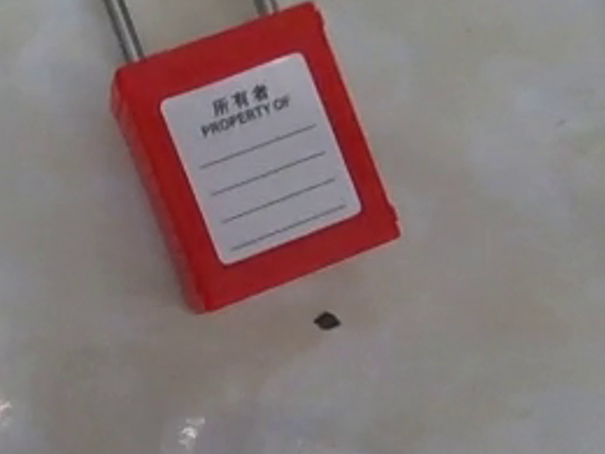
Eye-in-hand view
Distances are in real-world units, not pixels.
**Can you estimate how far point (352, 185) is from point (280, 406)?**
Approximately 1.8 inches

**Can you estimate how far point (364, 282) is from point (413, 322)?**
Approximately 0.5 inches

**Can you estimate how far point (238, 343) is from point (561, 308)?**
Approximately 2.7 inches

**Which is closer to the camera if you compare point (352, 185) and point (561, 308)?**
Point (352, 185)

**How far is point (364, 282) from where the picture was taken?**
Approximately 7.3 inches

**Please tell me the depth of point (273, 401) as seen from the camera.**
Approximately 7.0 inches

